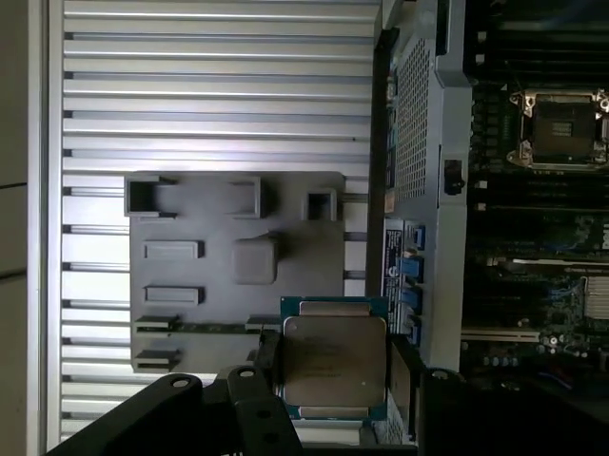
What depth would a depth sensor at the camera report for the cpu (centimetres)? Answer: around 15.6 centimetres
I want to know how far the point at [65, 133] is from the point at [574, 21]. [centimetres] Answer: around 50.3 centimetres
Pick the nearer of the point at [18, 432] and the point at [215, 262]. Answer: the point at [215, 262]
